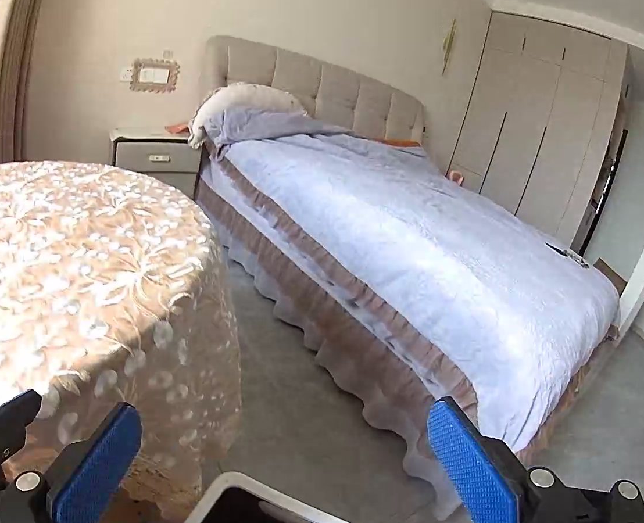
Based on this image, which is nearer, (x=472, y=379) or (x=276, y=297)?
(x=472, y=379)

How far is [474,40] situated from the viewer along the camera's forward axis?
2811 mm

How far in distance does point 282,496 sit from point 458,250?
0.657 meters

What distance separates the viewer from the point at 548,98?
8.185 ft

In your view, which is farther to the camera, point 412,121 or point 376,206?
point 412,121

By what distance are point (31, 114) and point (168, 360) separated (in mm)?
1977

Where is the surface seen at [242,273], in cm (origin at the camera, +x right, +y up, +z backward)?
(-32.6, -4.6, -144.5)

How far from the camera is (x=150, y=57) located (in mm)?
1598

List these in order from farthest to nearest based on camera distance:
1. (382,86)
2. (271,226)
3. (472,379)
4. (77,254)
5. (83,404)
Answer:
1. (382,86)
2. (271,226)
3. (472,379)
4. (77,254)
5. (83,404)

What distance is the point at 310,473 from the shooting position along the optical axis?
0.706 metres

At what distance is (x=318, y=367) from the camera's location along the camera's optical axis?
3.442 ft

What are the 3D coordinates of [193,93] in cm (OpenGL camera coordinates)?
(-71.8, 101.3, -185.3)

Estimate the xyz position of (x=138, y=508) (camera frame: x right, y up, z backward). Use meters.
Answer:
(-0.313, -0.423, -0.449)

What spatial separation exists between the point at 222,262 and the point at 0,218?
324mm

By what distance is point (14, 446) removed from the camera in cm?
8.4

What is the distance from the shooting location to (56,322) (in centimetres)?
21.3

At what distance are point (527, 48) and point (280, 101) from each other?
8.509ft

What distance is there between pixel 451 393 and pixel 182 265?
54.3 cm

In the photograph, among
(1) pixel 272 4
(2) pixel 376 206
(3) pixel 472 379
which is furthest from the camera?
(1) pixel 272 4

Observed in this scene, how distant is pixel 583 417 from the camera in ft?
3.770

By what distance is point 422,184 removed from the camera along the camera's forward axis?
1719 millimetres

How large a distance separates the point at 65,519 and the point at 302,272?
1.050 metres

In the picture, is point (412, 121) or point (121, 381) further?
point (412, 121)
